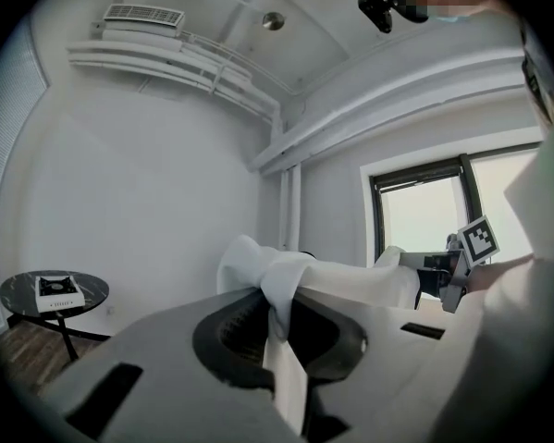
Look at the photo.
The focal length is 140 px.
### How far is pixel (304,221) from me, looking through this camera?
162.1 cm

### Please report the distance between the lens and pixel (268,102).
140.8 cm

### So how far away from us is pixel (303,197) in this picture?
168.3 cm

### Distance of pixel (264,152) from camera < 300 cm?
Yes

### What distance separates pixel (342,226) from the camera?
125.1 cm

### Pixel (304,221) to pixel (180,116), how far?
197.0 cm

